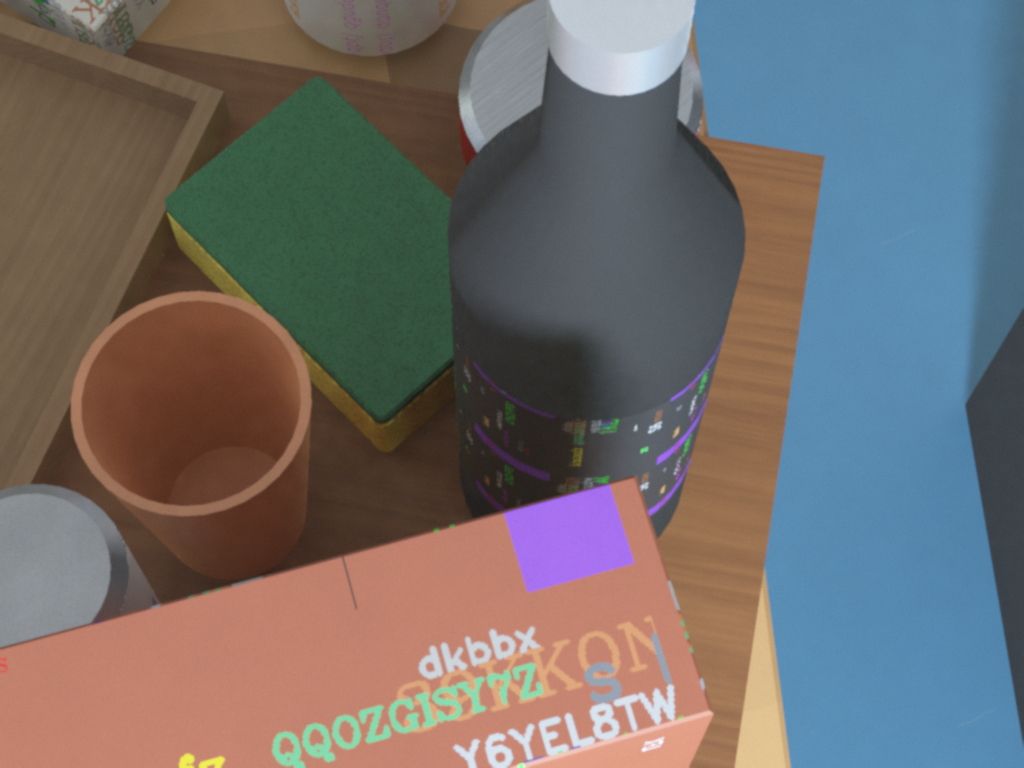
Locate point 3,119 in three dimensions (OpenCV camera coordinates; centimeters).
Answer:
(-18.3, -9.5, 74.2)

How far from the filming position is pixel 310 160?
701mm

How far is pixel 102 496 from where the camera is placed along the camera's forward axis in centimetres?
69.4

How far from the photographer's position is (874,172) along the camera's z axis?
1.616 m

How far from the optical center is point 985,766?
144.9cm

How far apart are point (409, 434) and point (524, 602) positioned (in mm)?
252

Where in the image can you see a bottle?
(592, 271)

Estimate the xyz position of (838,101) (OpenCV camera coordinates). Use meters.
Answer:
(0.259, -0.224, 1.639)

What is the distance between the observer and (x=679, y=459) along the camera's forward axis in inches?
24.25

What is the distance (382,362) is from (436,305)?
27 millimetres

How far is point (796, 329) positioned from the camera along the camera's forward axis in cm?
71.8

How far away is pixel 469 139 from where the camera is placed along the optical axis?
70.9cm

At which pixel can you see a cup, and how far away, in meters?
[200,428], 0.679 meters

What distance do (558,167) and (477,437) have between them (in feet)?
0.503

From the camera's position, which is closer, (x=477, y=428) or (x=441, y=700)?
(x=441, y=700)

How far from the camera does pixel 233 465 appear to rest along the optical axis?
694mm

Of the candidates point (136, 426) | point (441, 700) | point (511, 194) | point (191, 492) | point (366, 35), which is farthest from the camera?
point (366, 35)

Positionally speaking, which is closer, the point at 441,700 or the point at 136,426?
the point at 441,700

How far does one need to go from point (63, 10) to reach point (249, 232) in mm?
114
